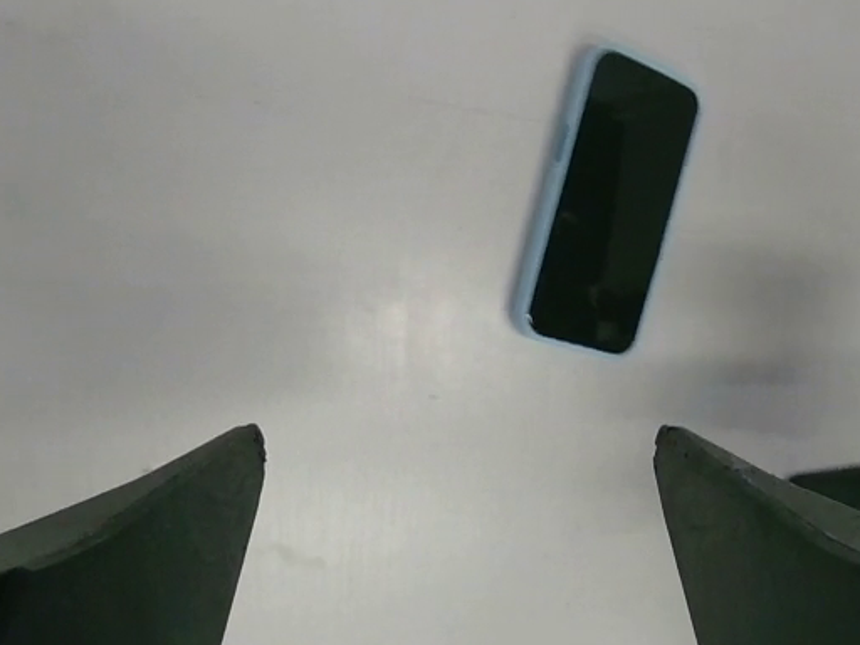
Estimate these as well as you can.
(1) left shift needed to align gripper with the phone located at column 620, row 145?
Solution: nope
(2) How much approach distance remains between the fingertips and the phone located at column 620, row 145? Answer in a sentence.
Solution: Measured along the approach axis, the fingertips are short of the phone located at column 620, row 145 by 22.0 cm.
